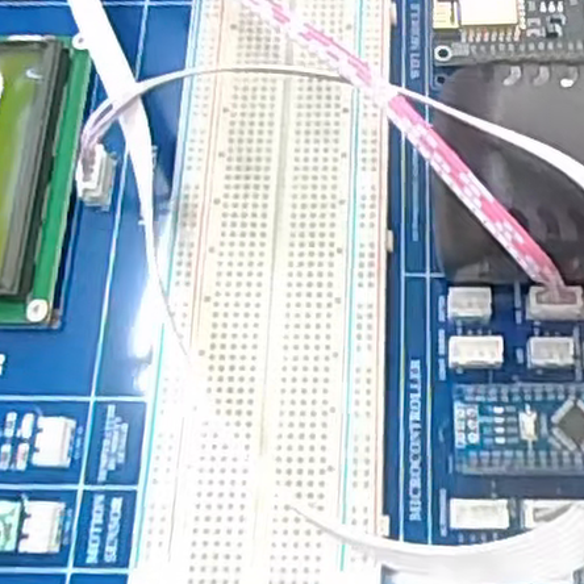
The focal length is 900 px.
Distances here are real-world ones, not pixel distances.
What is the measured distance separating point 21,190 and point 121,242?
2.8 centimetres

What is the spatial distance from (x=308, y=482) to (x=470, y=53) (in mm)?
114

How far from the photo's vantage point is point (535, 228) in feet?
0.641

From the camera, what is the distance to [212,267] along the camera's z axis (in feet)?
0.750

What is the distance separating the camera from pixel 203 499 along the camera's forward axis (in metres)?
0.216

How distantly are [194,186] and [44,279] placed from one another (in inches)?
1.70

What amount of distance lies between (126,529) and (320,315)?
0.066 m

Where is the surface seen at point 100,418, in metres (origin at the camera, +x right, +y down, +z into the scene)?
(-0.045, 0.029, 0.233)

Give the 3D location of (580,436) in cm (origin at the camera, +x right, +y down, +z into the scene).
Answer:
(6.5, 3.2, 20.4)

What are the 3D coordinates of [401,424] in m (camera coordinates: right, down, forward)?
(0.027, 0.031, 0.223)

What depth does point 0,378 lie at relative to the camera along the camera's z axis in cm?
23.8

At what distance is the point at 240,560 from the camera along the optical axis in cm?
21.2

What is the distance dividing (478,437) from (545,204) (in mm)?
55

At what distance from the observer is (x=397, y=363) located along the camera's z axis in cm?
22.7

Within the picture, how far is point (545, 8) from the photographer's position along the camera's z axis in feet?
0.751

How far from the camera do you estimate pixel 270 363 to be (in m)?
0.221

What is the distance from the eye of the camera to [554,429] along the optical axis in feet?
0.674
